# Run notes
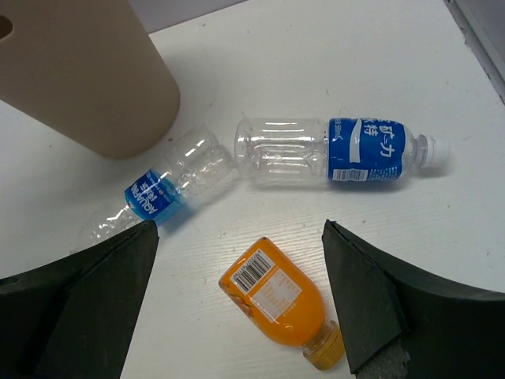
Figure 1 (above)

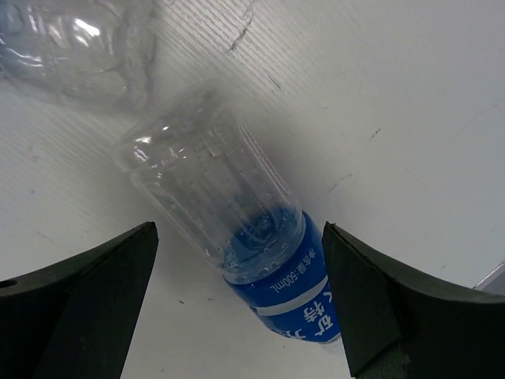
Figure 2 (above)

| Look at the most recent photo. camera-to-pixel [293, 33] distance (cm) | 17.6 |
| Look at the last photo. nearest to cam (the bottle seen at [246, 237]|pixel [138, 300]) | pixel [138, 300] |
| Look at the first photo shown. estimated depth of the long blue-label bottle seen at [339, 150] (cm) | 29.2 |
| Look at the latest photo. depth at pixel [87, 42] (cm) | 16.6 |
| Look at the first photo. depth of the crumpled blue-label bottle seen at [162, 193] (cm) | 33.2 |
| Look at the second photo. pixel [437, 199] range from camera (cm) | 22.9 |
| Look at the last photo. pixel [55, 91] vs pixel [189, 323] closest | pixel [55, 91] |
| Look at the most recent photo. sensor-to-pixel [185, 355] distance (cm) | 25.9 |
